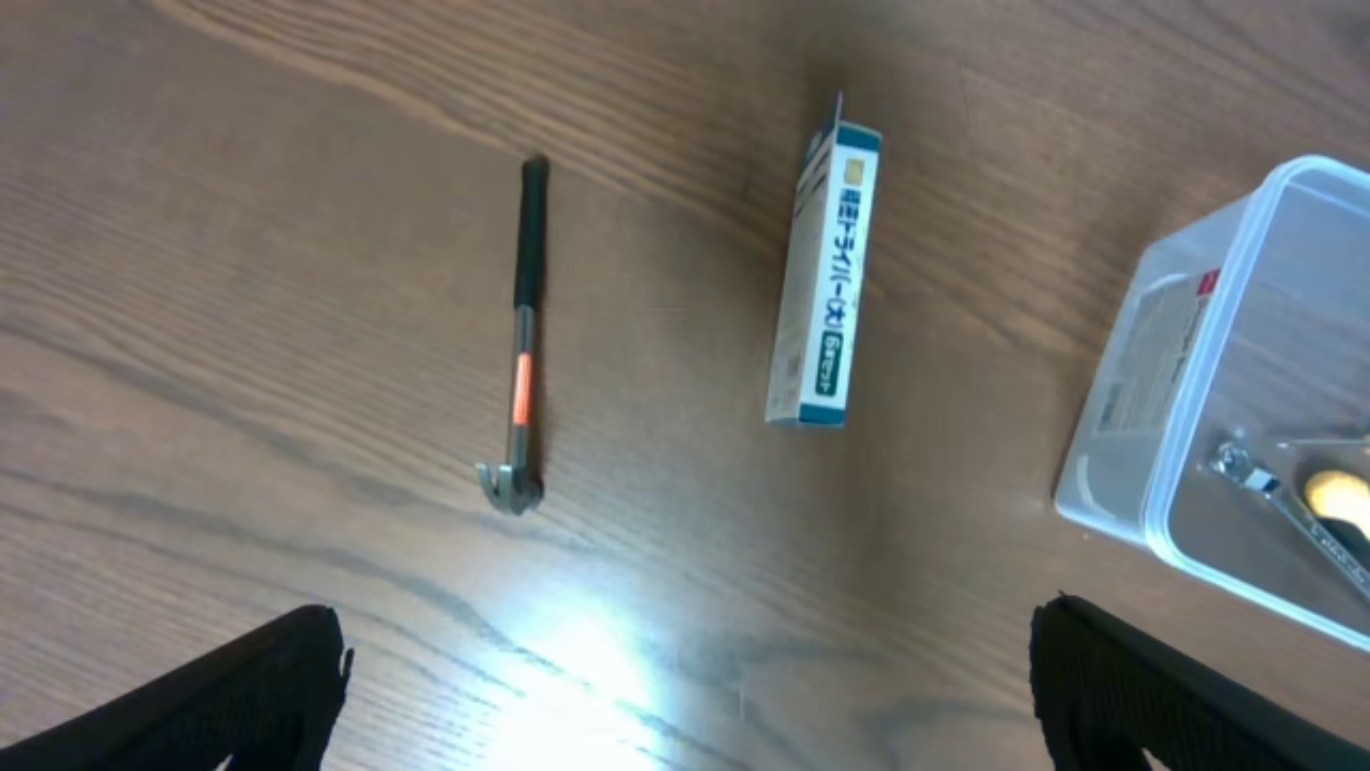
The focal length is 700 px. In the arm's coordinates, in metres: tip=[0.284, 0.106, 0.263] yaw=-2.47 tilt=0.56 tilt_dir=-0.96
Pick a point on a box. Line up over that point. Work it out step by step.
Box: pixel (835, 195)
Going straight down, the gripper lands at: (665, 502)
Gap right in the picture ~ 0.072 m
Gap up in the picture ~ 0.138 m
Picture right, in the arm's axes = (cos(yaw), sin(yaw)) = (cos(-2.47), sin(-2.47)) = (-0.783, -0.622)
Picture up, in the arm's axes = (-sin(yaw), cos(yaw)) = (0.622, -0.783)
Move = gap right * picture right + gap up * picture up = 0.072 * (-0.783, -0.622) + 0.138 * (0.622, -0.783) = (0.029, -0.153) m
New position = tip + move = (0.284, 0.106) + (0.029, -0.153) = (0.313, -0.047) m
Distance to move = sqrt(0.029**2 + (-0.153)**2) = 0.156 m
Lined up before the move (within 0.02 m)? 0.156 >= 0.02, so no
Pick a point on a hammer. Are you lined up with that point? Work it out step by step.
Hammer: pixel (510, 489)
Going straight down, the gripper lands at: (665, 502)
Gap right in the picture ~ -0.073 m
Gap up in the picture ~ 0.008 m
Picture right, in the arm's axes = (cos(yaw), sin(yaw)) = (cos(-2.47), sin(-2.47)) = (-0.783, -0.622)
Picture up, in the arm's axes = (-sin(yaw), cos(yaw)) = (0.622, -0.783)
Move = gap right * picture right + gap up * picture up = -0.073 * (-0.783, -0.622) + 0.008 * (0.622, -0.783) = (0.062, 0.039) m
New position = tip + move = (0.284, 0.106) + (0.062, 0.039) = (0.346, 0.145) m
Distance to move = sqrt(0.062**2 + 0.039**2) = 0.073 m
Lined up (within 0.02 m)? 0.073 >= 0.02, so no
